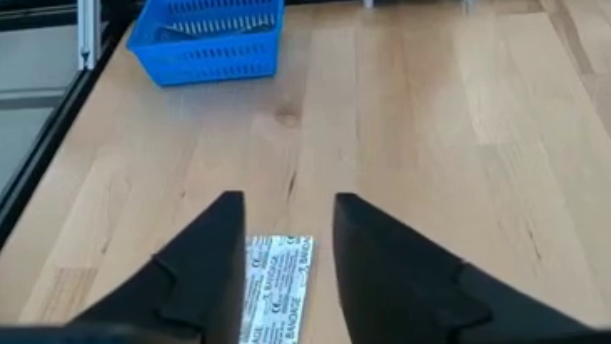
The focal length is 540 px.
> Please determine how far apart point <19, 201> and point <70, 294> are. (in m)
approx. 0.124 metres
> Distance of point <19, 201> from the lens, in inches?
approx. 17.8 inches
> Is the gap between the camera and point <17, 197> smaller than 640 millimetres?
yes
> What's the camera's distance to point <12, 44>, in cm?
approx. 239.9 centimetres
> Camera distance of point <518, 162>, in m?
approx. 0.426 metres
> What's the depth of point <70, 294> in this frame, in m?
approx. 0.382 metres
